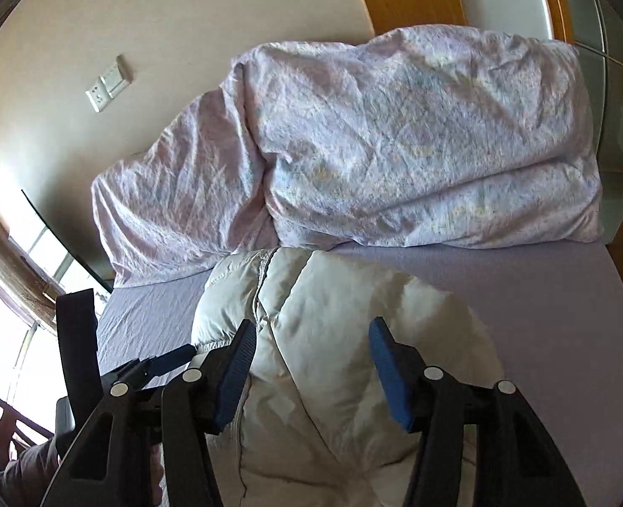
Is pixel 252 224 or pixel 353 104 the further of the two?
pixel 252 224

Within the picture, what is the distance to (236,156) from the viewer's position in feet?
1.046

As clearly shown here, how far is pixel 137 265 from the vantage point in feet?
1.528

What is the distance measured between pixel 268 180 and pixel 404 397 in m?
0.319

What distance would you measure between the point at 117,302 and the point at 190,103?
427mm

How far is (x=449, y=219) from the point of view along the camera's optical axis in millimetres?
276

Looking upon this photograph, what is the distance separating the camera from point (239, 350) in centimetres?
9.0

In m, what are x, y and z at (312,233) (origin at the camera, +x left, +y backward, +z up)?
(-0.002, -0.349, 0.026)

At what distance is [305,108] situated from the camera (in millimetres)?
255

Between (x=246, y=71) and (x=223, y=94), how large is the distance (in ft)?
0.150

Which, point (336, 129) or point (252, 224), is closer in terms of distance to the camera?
point (336, 129)

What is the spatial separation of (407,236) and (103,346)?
1.914ft

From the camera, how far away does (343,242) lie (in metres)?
0.366

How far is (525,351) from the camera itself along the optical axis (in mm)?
186

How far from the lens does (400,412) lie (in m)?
0.067

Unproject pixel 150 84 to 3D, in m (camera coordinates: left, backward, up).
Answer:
(0.311, -0.354, 0.333)

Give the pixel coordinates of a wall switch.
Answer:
[109, 87]
